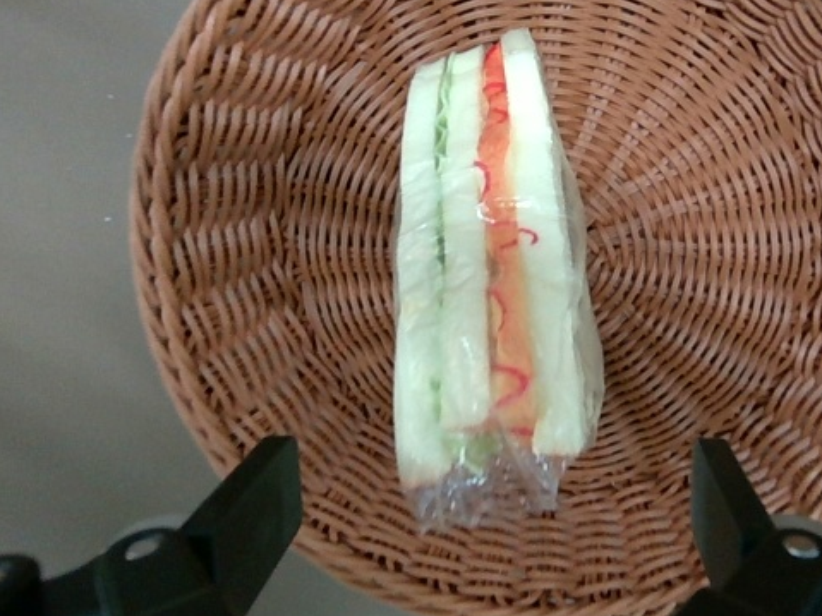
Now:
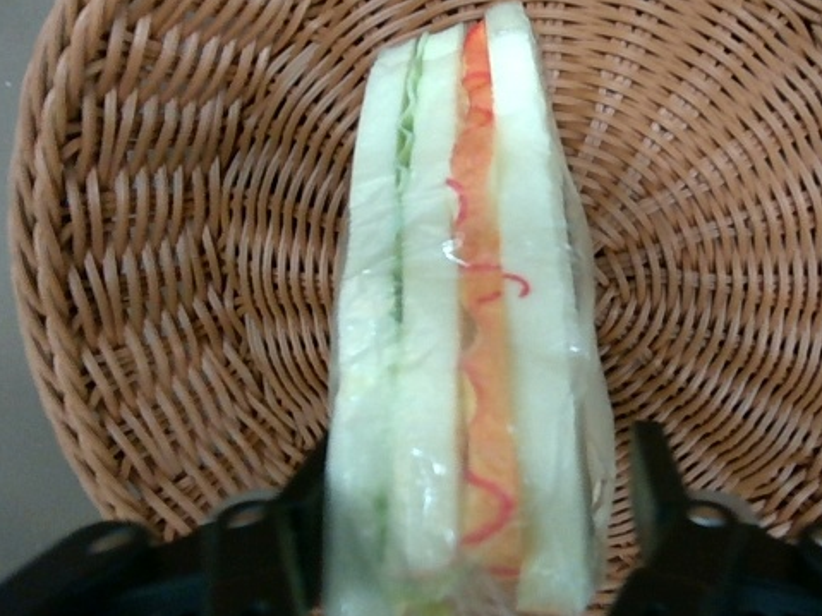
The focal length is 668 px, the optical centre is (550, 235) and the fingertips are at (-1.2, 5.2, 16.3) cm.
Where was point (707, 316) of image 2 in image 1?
[679, 277]
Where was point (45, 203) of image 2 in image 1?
[161, 186]
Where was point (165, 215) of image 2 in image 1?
[243, 199]
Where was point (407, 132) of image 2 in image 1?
[442, 129]
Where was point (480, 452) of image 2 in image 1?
[504, 348]
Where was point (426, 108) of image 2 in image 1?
[456, 110]
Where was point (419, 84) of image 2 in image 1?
[450, 92]
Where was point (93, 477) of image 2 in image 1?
[189, 407]
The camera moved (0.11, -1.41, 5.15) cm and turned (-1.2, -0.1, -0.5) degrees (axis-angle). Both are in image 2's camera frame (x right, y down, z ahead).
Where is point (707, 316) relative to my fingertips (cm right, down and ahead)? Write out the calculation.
Same point in image 1: (679, 277)
Lens distortion: small
Without the rotation = (679, 277) rotated by (1.2, 0.1, 0.5) degrees = (680, 264)
Shift in y = 264 - 316 = -52 px
Pixels from centre = 264 - 235 = 29 px
Depth = (focal length * move down - pixels from centre * move ahead) / shift = (668 * (-1.41) - 29 * 5.15) / (-52) = (-941.88 - 149.35) / (-52) = -1091.23 / (-52) = 21.0 cm
Right of the camera = (x - centre x) * depth / focal length = (707 - 550) * 21.0 / 668 = 4.9 cm
Down from the camera = (y - centre y) * depth / focal length = (316 - 235) * 21.0 / 668 = 2.5 cm
From the fingertips = (right, down, depth) - fingertips = (4.9, 2.5, 21.0) - (-1.2, 5.2, 16.3) = (6.1, -2.7, 4.7) cm
Between the fingers? no
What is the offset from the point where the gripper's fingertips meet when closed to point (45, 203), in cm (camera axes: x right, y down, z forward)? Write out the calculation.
Same point in image 1: (161, 186)
Lens distortion: small
Without the rotation = (161, 186) rotated by (1.2, 0.1, 0.5) degrees = (162, 169)
Shift in x = 162 - 45 = 117 px
Pixels from centre = 162 - 550 = -388 px
Depth = (focal length * move right - pixels from centre * move ahead) / shift = (668 * 0.11 - (-388) * 5.15) / 117 = (73.48 - (-1998.2)) / 117 = 2071.68 / 117 = 17.7 cm
Right of the camera = (x - centre x) * depth / focal length = (45 - 550) * 17.7 / 668 = -13.4 cm
Down from the camera = (y - centre y) * depth / focal length = (203 - 235) * 17.7 / 668 = -0.8 cm
From the fingertips = (right, down, depth) - fingertips = (-13.4, -0.8, 17.7) - (-1.2, 5.2, 16.3) = (-12.2, -6.0, 1.4) cm
Between the fingers? no
